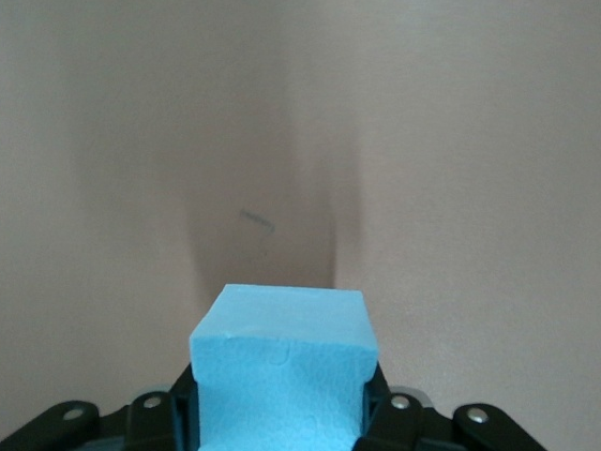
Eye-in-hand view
how far away is the surface at x=536, y=151 from the camera in this shot
[a] 141 millimetres
[b] 67 millimetres
[c] 203 millimetres
[d] 97 millimetres
[c]
From this vantage point, how far off is the surface at x=250, y=50?
[a] 209 millimetres
[b] 429 millimetres
[a]
Can you tell how far the surface at x=169, y=181 is from the camera?
[a] 399 millimetres
[b] 219 millimetres
[c] 121 millimetres
[d] 725 millimetres
[b]
distance camera the surface at x=173, y=60
[a] 437 millimetres
[b] 901 millimetres
[c] 212 millimetres
[d] 1857 millimetres
[c]
Length of the straight line joining the surface at x=173, y=60 and the surface at x=250, y=50?
[a] 40 millimetres
[b] 70 millimetres
[c] 23 millimetres
[a]
